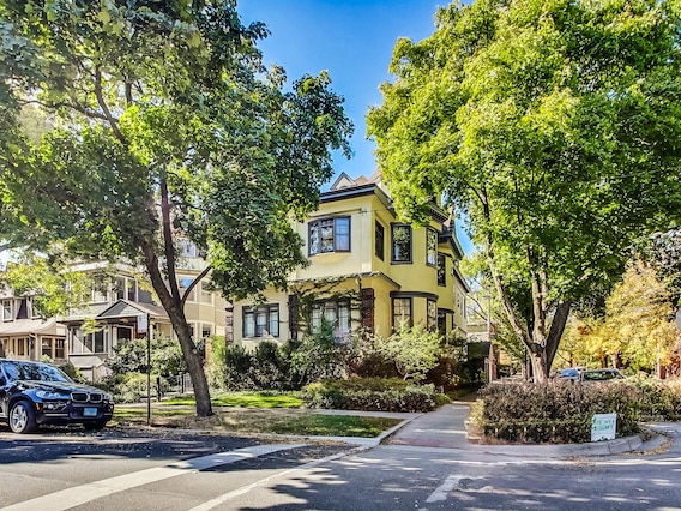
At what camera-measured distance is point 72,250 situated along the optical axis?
12.5m

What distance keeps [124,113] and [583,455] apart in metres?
12.8

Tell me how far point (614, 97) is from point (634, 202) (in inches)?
107

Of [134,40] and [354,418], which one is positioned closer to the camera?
[134,40]

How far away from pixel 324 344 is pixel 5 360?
37.4 ft

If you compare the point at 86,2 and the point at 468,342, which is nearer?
the point at 86,2

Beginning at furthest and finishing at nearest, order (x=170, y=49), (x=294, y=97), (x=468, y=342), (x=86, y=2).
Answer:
(x=468, y=342)
(x=294, y=97)
(x=170, y=49)
(x=86, y=2)

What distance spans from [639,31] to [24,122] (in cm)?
1397

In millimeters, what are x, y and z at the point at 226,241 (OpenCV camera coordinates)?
(-2908, -349, 13262)

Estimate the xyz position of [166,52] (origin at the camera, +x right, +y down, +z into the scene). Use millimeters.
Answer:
(-2659, -3096, 7968)

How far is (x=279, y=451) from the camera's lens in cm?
930

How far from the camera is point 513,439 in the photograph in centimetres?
995

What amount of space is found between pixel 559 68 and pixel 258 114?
6.95m

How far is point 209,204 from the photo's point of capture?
11.8m

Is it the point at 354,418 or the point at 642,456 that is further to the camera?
the point at 354,418

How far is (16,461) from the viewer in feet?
25.9

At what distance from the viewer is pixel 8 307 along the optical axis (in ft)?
136

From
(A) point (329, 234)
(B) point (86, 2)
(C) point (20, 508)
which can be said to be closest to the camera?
(C) point (20, 508)

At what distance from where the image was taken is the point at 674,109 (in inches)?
437

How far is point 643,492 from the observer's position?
20.8ft

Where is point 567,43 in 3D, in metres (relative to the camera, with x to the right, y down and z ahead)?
(5.10, -4.75, 11.68)

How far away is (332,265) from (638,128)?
46.1ft

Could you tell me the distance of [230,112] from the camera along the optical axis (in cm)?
1041
